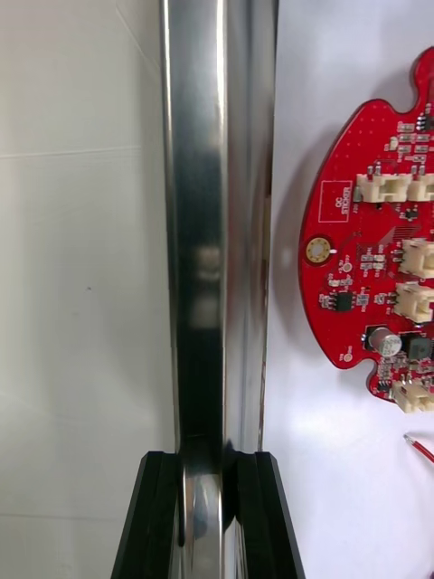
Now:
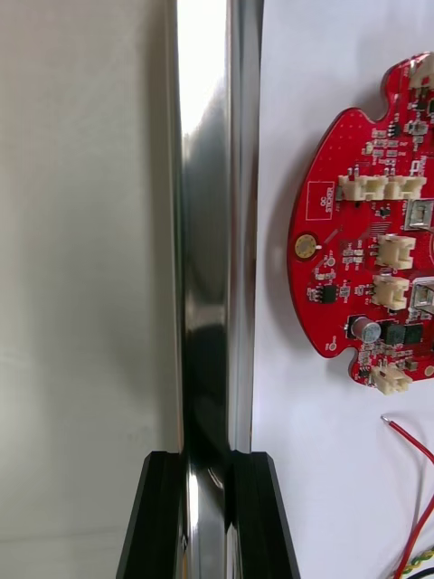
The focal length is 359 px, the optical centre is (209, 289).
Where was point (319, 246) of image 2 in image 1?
moved
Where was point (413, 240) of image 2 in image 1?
out of view
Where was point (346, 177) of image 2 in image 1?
moved
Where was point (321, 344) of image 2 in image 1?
moved
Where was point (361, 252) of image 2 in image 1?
moved
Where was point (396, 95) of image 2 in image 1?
moved
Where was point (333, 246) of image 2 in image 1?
moved
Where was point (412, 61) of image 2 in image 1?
out of view
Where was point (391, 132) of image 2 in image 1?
moved
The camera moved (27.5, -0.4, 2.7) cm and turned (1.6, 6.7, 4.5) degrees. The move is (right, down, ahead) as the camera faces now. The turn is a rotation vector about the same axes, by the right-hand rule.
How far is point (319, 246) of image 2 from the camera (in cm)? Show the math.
In image 1: it moved, so can't triangulate
Depth by eye ≈ 10.7 cm
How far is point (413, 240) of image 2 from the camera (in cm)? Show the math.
In image 1: out of view, so can't triangulate
Depth by eye ≈ 10.5 cm
